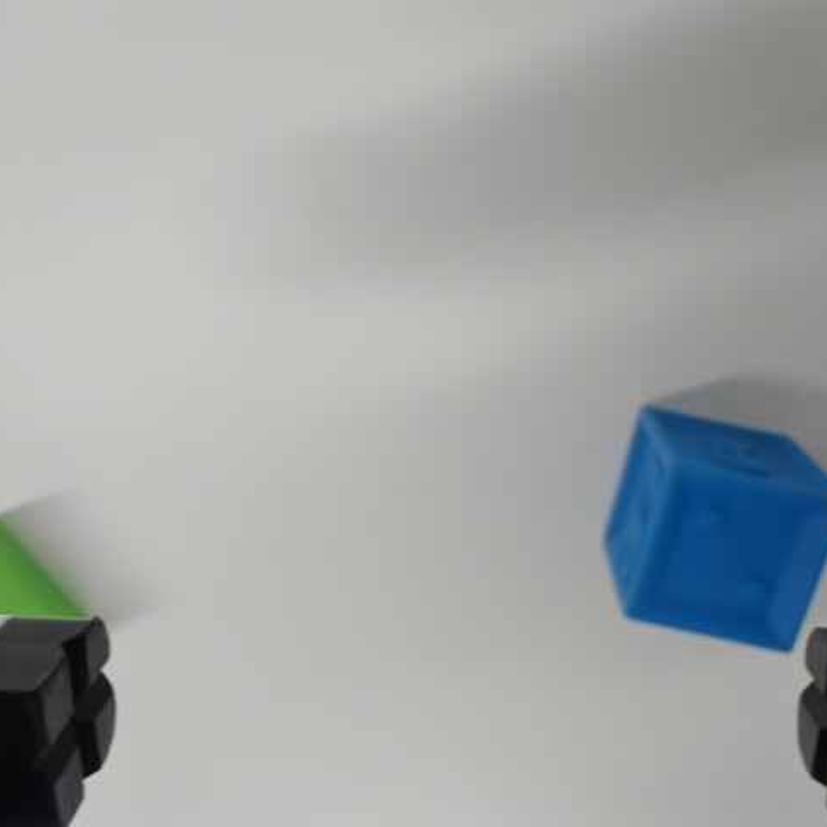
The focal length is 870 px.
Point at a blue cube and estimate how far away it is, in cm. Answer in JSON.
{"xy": [727, 517], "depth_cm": 26.5}
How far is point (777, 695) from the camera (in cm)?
34.4
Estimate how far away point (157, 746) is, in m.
0.35
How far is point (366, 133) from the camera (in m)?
0.28
